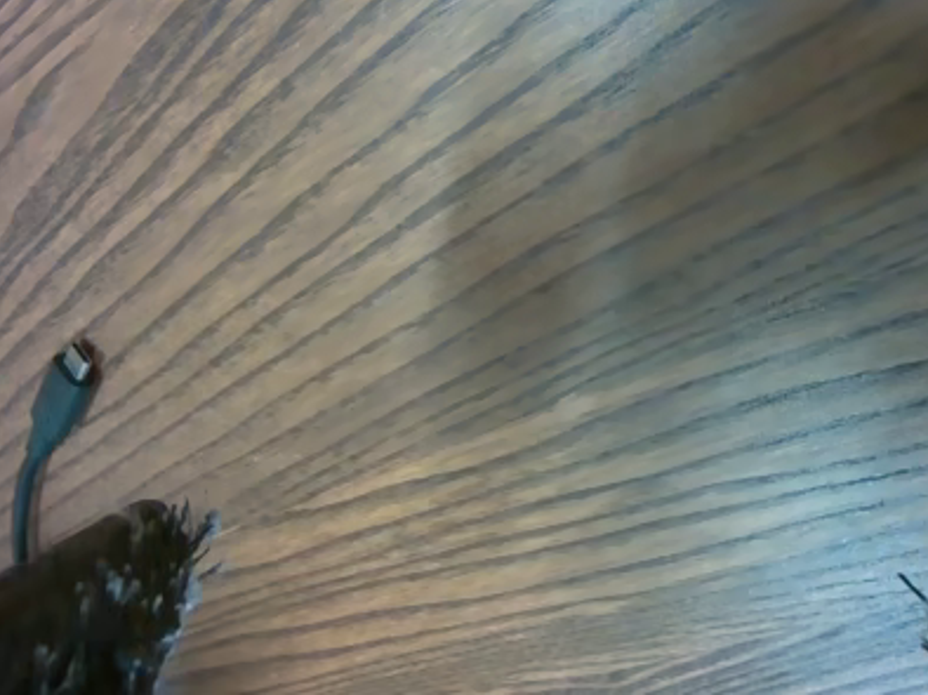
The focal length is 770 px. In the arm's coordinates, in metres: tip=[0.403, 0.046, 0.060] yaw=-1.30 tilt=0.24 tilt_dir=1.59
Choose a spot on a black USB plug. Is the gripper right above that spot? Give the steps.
Black USB plug: at (69, 387)
Going straight down, the gripper lands at: (650, 325)
Gap right in the picture ≈ -0.157 m
Gap up in the picture ≈ -0.039 m
Picture right, in the arm's axes = (cos(yaw), sin(yaw)) = (cos(-1.30), sin(-1.30)) = (0.267, -0.964)
Picture up, in the arm's axes = (-sin(yaw), cos(yaw)) = (0.964, 0.267)
Move = gap right × picture right + gap up × picture up = -0.157 × (0.267, -0.964) + (-0.039) × (0.964, 0.267) = (-0.080, 0.141) m
New position = tip + move = (0.403, 0.046) + (-0.080, 0.141) = (0.323, 0.187) m
Distance to move = √((-0.080)² + 0.141²) = 0.162 m
Lined up (within 0.02 m)? 0.162 ≥ 0.02, so no
